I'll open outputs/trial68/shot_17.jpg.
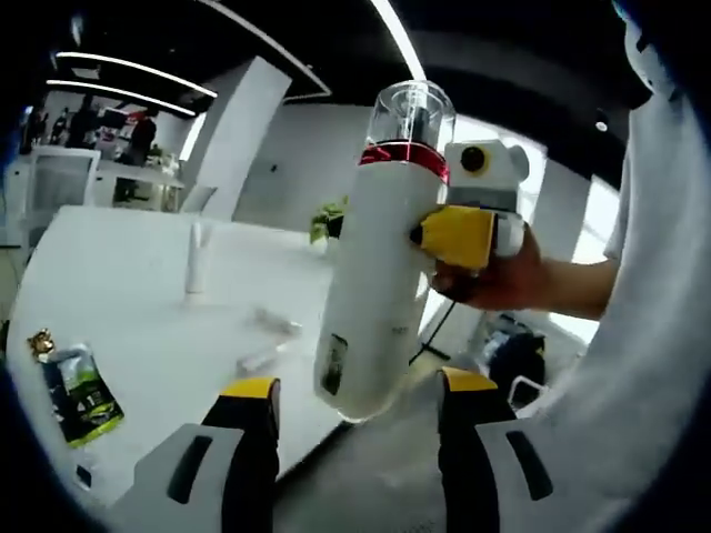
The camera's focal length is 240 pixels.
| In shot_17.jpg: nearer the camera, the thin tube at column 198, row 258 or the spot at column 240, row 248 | the thin tube at column 198, row 258 |
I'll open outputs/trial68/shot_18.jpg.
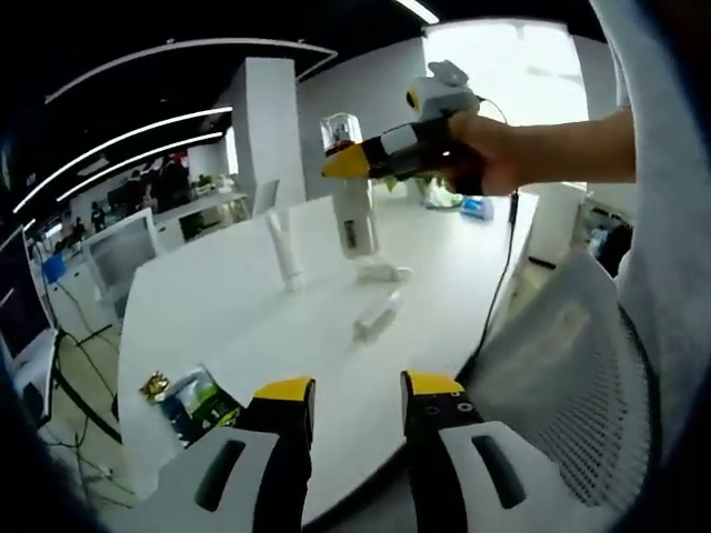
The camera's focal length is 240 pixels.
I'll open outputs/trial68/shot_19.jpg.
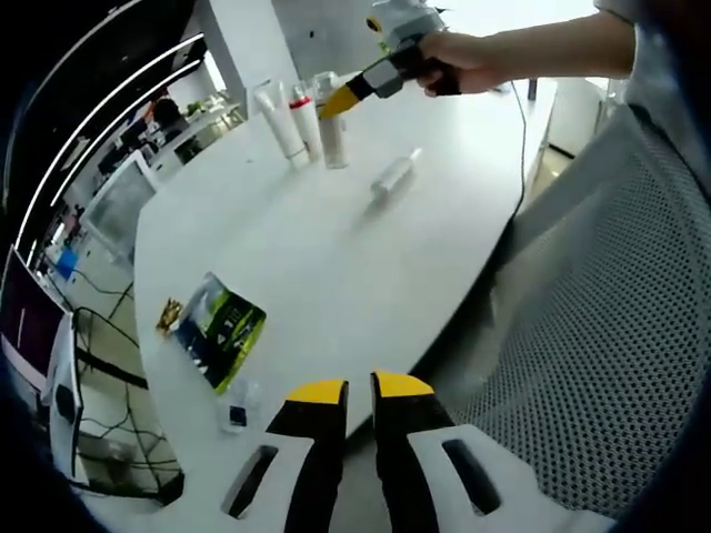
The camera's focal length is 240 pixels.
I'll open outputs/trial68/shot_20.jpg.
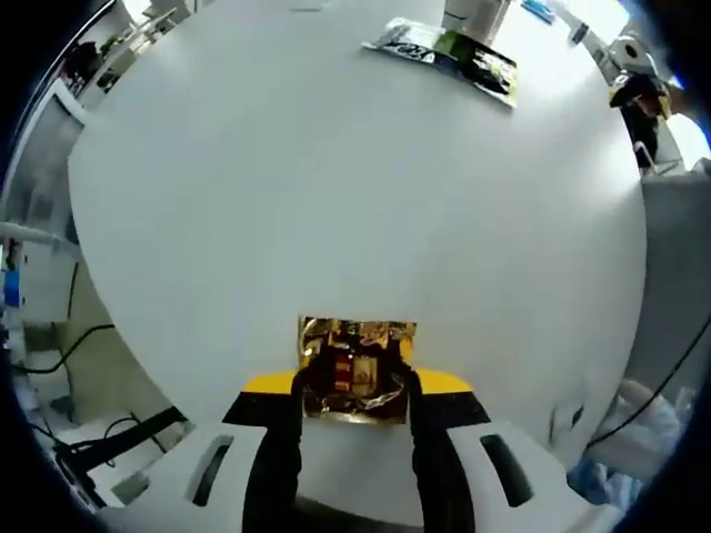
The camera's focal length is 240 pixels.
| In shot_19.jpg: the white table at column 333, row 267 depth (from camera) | 10.6 inches |
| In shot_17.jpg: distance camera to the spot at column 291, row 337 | 18.9 inches |
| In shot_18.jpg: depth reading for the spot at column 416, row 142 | 7.4 inches |
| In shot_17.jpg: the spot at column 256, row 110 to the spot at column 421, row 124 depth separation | 89.3 inches |
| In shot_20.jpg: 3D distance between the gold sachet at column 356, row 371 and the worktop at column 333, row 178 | 4.4 inches |
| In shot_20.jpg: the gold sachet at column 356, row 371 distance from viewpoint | 4.6 inches |
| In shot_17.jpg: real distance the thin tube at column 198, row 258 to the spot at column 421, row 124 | 17.7 inches |
